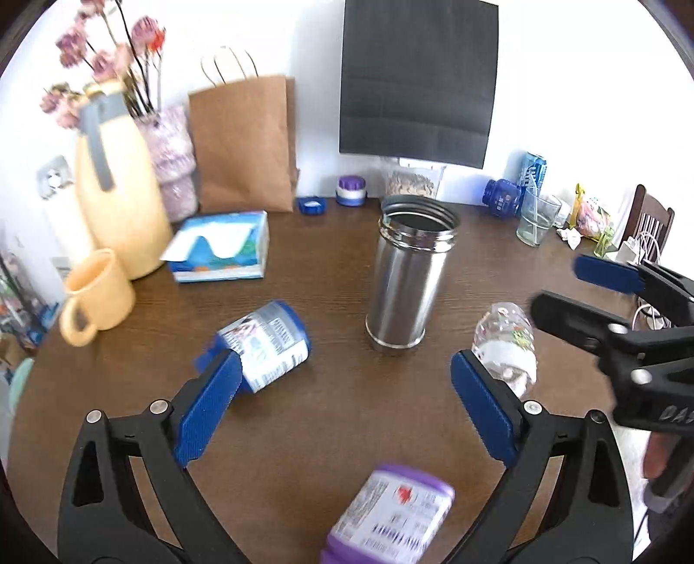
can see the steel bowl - False
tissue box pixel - column 221, row 247
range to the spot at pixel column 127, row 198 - 0.268 metres
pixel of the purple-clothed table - No purple-clothed table visible
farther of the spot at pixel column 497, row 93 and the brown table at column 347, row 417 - The spot at pixel column 497, row 93
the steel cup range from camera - 0.206 metres
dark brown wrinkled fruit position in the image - No dark brown wrinkled fruit visible
